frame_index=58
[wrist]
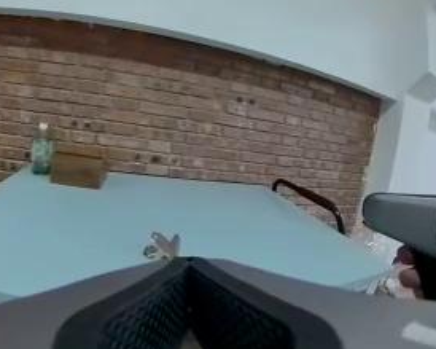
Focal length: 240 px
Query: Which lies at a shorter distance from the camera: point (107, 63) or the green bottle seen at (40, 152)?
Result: The green bottle seen at (40, 152).
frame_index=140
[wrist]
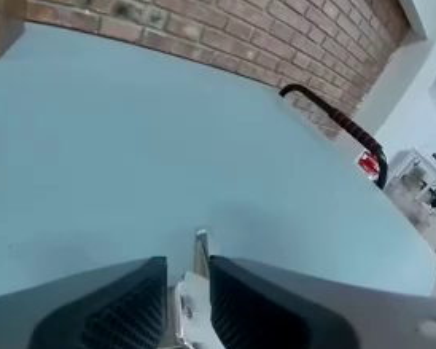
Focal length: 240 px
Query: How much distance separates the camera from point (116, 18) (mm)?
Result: 494 millimeters.
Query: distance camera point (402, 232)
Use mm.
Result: 485 millimeters.
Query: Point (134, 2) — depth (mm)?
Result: 485 millimeters.
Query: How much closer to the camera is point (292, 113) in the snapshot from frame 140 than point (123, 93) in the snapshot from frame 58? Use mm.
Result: 235 millimeters.
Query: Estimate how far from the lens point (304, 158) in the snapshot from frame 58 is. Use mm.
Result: 1419 millimeters.
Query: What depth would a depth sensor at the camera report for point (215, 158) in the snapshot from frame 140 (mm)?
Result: 347 millimeters.
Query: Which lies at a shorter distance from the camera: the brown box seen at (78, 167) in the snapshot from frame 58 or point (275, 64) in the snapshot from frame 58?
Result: The brown box seen at (78, 167) in the snapshot from frame 58.
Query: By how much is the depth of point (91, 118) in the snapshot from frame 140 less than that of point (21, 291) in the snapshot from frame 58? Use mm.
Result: 46 millimeters.
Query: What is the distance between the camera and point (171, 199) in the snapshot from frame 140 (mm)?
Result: 250 millimeters.
